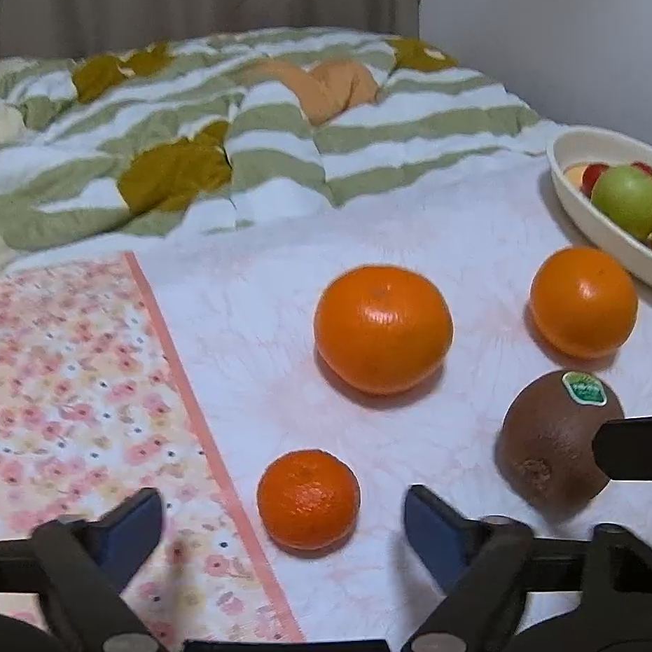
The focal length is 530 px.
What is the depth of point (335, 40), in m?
0.995
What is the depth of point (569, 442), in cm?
17.3
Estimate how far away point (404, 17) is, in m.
1.161
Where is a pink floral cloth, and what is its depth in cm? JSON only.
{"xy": [31, 422], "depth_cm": 21.5}
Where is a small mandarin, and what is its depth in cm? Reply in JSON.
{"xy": [308, 499], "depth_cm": 17.0}
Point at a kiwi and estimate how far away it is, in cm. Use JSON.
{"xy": [561, 443], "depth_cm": 17.4}
